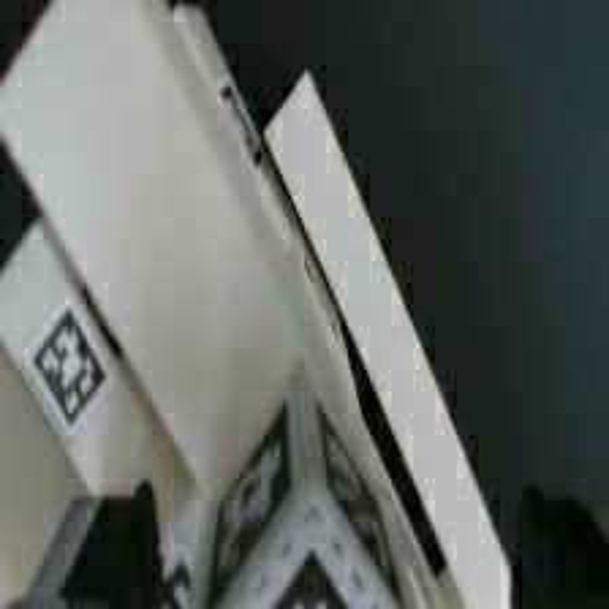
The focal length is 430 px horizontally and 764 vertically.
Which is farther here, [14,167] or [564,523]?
[14,167]

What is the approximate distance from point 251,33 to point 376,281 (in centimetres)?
7.6

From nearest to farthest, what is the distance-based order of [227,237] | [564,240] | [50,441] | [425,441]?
[227,237], [50,441], [425,441], [564,240]

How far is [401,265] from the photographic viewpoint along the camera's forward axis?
0.633 ft

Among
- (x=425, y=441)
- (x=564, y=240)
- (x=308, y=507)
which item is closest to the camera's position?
(x=308, y=507)

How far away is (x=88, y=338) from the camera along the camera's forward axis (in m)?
0.163

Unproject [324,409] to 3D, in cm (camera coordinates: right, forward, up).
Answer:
(0.3, 9.1, -1.3)

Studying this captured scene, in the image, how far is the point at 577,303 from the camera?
0.200 m

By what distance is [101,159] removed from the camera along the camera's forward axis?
0.277 ft

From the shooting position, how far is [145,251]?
88mm

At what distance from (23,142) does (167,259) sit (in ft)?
0.096

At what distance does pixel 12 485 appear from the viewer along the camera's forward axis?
0.348 feet

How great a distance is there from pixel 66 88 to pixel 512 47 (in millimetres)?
170

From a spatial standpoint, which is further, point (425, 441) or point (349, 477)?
point (425, 441)

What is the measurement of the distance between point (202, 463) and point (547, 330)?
0.565ft

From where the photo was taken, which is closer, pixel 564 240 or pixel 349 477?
pixel 349 477

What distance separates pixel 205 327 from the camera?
0.300 feet

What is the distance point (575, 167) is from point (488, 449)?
0.270ft

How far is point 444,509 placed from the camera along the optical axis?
0.180 meters

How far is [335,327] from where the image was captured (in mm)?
168

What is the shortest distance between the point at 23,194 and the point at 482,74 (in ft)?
0.640

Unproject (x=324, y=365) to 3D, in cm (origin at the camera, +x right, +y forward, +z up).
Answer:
(0.4, 10.1, -0.9)

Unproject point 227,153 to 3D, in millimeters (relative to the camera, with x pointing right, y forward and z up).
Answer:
(-17, 91, 17)
